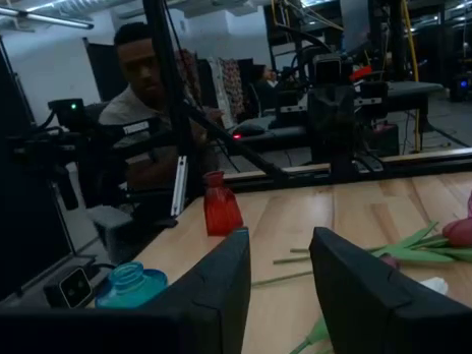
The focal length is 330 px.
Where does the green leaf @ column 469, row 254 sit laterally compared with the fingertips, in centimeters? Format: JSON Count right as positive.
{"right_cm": 24.5}
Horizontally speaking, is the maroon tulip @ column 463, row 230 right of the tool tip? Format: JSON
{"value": true}
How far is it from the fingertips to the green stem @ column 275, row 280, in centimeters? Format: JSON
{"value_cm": 33.7}
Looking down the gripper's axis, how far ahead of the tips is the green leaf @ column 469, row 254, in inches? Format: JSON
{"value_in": 9.3}
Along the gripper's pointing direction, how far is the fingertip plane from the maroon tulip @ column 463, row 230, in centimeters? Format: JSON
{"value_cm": 25.4}
